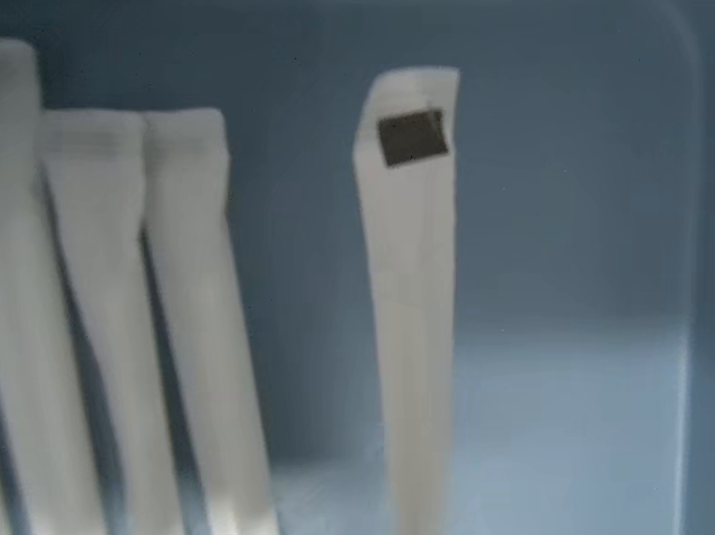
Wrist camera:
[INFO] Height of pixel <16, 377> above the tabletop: 0.000 m
